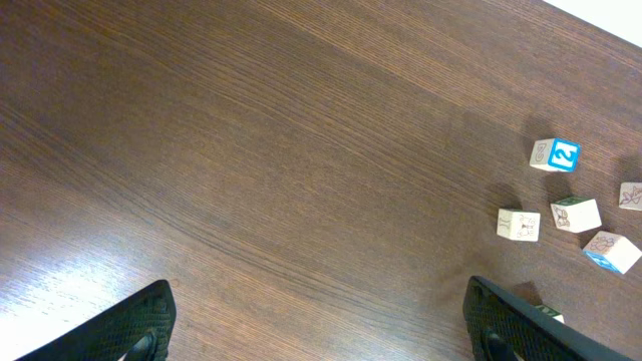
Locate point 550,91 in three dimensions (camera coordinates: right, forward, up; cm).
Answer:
(26.2, 37.0, 10.4)

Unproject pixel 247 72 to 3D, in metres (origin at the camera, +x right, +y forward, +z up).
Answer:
(-0.085, 0.367, 0.123)

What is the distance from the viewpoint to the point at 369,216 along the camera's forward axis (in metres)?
0.374

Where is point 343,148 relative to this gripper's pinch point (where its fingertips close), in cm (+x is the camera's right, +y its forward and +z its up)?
(2.5, 27.6, 7.1)

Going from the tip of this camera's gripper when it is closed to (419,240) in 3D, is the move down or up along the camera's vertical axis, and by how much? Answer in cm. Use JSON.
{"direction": "down", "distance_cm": 3.4}

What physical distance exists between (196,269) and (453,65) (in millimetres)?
376

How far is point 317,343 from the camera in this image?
38.0 cm

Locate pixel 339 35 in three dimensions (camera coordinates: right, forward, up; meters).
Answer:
(0.019, 0.367, 0.165)

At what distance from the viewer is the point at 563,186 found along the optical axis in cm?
37.5

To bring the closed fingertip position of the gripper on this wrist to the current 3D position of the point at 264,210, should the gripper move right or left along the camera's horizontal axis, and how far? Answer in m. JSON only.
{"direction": "left", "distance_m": 0.065}

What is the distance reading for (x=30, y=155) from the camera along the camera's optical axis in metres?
0.368

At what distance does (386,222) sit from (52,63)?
1.379ft

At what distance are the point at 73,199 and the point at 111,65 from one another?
6.25 inches

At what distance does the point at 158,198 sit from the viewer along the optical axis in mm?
371

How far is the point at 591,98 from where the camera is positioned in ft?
1.217

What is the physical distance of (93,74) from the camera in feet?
1.200

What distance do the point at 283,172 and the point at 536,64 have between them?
31.5 centimetres

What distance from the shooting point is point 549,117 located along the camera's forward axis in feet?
1.219

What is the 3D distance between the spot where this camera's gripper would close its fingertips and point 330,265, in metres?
0.288

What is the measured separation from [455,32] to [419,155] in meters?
0.146

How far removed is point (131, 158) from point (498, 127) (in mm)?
420

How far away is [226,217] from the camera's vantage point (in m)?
0.373
